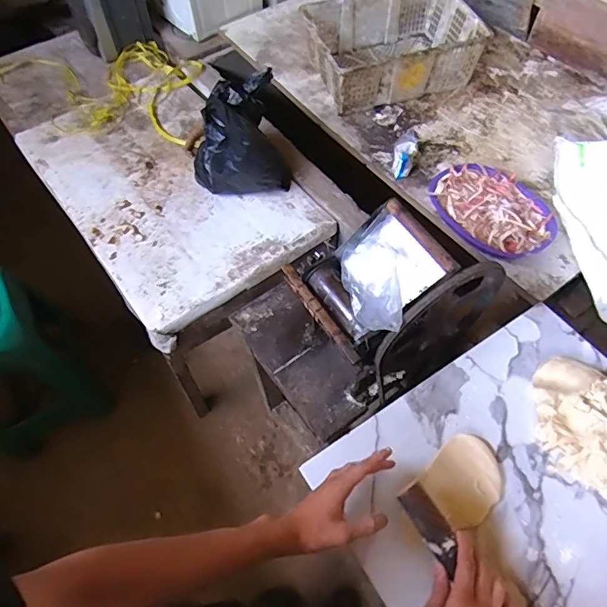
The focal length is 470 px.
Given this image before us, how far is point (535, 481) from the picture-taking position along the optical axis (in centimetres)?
65.2

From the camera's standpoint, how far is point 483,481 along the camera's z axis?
2.112ft

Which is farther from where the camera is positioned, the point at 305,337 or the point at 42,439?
the point at 42,439

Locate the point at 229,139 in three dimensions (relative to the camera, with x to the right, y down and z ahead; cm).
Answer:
(-18.1, -40.0, 115.1)

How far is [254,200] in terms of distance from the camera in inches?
51.02

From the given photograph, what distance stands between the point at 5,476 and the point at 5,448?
0.089m

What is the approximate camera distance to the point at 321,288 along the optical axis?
831mm

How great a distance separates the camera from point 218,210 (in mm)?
1272

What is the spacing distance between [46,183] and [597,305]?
1.456 metres

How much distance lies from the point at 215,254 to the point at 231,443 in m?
0.671

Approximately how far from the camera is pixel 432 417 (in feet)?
2.317

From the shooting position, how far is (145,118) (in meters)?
1.487

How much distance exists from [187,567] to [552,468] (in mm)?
506

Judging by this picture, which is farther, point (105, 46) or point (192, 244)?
point (105, 46)

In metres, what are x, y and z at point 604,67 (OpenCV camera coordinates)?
(0.941, -0.738, 1.471)

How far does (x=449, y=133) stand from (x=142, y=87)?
102.4cm

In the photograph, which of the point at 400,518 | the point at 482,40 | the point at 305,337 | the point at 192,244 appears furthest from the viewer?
the point at 482,40

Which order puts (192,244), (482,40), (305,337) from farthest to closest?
(482,40), (192,244), (305,337)

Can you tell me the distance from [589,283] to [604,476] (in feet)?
1.804

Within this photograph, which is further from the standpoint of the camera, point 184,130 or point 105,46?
point 105,46

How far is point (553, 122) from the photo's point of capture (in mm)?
1373

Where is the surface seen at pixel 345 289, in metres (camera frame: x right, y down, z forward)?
(0.071, -0.024, 0.806)

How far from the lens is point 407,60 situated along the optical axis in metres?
1.322
